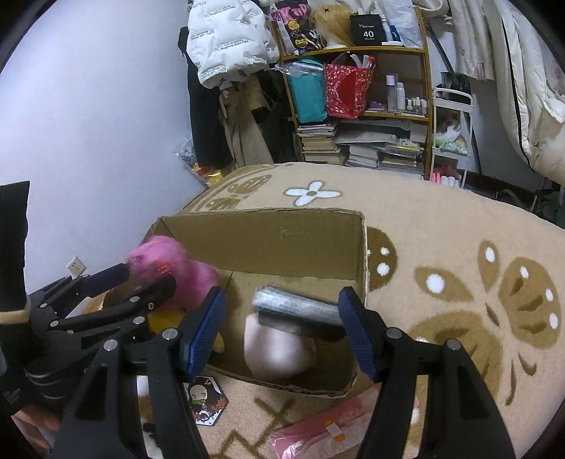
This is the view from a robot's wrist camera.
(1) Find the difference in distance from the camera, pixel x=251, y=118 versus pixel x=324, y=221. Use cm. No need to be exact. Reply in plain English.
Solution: Behind pixel x=324, y=221, at a greater camera distance, sits pixel x=251, y=118, by 81 cm.
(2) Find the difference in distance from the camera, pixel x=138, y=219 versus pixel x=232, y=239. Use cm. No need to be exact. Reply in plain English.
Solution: Behind pixel x=232, y=239, at a greater camera distance, sits pixel x=138, y=219, by 79 cm.
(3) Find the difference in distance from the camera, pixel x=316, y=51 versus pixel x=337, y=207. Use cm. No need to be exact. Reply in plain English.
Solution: Behind pixel x=337, y=207, at a greater camera distance, sits pixel x=316, y=51, by 36 cm.
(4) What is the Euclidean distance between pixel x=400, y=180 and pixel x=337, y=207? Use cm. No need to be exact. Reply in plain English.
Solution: The vector from pixel x=400, y=180 to pixel x=337, y=207 has a length of 17 cm.
